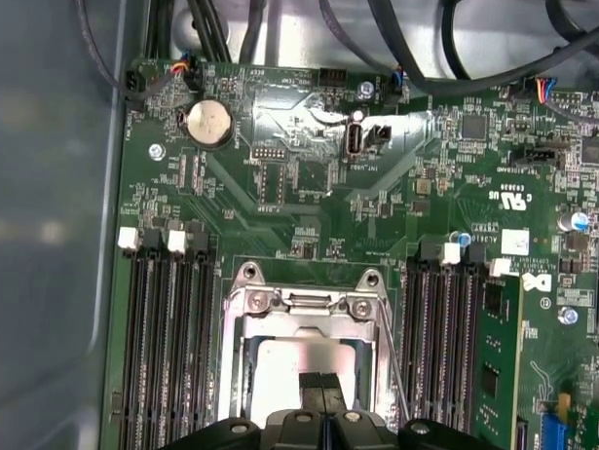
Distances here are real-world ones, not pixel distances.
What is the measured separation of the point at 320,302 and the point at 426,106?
10.3cm

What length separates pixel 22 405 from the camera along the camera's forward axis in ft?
0.407

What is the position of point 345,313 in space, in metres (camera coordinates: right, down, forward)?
(0.020, 0.039, 0.171)

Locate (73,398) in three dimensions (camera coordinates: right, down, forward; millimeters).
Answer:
(-91, 70, 153)

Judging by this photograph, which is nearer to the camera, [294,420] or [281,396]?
[294,420]

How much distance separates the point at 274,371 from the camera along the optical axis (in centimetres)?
16.6

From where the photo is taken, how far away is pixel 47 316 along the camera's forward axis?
134 millimetres

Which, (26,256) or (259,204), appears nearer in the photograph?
(26,256)

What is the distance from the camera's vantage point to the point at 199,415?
0.561ft

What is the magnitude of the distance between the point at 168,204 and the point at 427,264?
11.9 cm

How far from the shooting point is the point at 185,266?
171 millimetres

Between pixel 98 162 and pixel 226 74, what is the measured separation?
69 millimetres

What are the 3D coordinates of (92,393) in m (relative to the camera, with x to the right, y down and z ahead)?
(-0.091, 0.074, 0.166)

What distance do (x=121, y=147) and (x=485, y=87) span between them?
0.169 m

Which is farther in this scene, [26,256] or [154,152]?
[154,152]

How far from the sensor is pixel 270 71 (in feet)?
0.591

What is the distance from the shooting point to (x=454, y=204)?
18.0 centimetres

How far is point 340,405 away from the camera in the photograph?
122 millimetres

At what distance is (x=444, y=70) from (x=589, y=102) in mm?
69

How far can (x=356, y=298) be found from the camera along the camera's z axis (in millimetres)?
171

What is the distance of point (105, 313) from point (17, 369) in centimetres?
5.1
